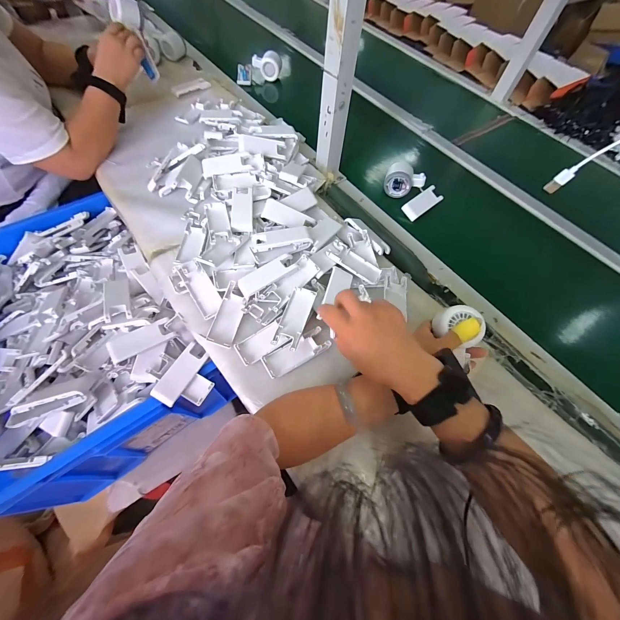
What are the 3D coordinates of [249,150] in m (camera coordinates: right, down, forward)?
(-0.124, -0.325, 0.571)

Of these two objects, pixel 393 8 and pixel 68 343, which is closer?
pixel 68 343

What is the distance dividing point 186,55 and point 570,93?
3.882 feet

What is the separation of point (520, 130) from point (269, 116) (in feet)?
2.784

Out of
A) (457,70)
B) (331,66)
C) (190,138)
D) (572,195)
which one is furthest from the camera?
(457,70)

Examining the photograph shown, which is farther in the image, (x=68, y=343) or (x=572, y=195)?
(x=572, y=195)

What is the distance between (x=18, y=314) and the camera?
0.523 meters

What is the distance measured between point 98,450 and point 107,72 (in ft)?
2.405

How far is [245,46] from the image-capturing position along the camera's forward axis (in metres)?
1.982

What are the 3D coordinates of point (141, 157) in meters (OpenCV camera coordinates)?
(-0.375, -0.339, 0.621)

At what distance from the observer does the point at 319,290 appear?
469 mm

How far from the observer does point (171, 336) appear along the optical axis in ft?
1.542

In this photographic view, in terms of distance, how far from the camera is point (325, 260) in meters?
0.488

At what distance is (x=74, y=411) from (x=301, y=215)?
496mm

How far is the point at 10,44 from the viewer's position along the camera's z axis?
604 millimetres

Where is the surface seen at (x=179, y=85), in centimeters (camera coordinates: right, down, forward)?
(-35.6, -61.0, 75.9)

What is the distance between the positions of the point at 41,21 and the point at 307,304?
1367mm

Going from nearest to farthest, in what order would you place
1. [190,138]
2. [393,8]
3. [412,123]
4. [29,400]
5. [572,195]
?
[29,400] < [190,138] < [412,123] < [572,195] < [393,8]

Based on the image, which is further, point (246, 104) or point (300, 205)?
point (246, 104)

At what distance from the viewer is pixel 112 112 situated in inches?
23.37

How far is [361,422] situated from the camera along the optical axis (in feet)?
1.127

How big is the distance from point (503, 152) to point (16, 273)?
147.6 cm

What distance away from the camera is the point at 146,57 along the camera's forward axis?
65.7cm
